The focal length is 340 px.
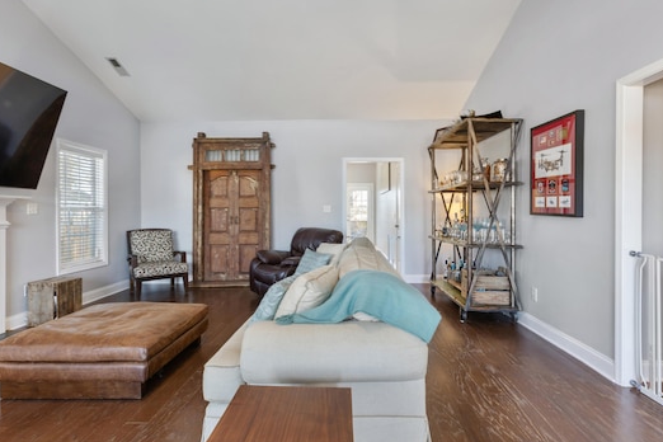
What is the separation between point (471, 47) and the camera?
3.94m

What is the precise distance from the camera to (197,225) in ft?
17.2

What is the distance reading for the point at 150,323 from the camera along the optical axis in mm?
2439

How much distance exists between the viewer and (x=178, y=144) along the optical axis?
5.45 metres

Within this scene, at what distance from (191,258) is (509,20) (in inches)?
206

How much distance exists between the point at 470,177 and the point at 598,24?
1.52 metres

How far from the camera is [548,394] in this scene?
7.15ft

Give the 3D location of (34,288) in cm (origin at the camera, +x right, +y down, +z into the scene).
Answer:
(-293, 67, 345)

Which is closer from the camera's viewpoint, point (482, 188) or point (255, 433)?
point (255, 433)

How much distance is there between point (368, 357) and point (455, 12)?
3.66m

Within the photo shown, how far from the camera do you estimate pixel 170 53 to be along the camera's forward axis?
4134 millimetres

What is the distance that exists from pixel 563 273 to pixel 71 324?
149 inches

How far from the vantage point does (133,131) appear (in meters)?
5.30

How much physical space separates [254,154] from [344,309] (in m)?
4.26

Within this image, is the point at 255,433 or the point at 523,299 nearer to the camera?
the point at 255,433

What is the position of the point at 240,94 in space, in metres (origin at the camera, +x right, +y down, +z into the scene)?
(-1.27, -1.78, 4.81)

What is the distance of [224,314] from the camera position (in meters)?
3.91

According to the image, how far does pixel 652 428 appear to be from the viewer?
183 centimetres

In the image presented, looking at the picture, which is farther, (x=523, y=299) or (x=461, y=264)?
(x=461, y=264)

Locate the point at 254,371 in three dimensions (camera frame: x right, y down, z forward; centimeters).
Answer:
(-31, 61, 141)

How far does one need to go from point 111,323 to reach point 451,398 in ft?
7.68

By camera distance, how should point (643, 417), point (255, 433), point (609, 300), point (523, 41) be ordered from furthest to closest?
1. point (523, 41)
2. point (609, 300)
3. point (643, 417)
4. point (255, 433)

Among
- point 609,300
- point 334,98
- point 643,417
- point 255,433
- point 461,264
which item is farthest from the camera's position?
point 334,98
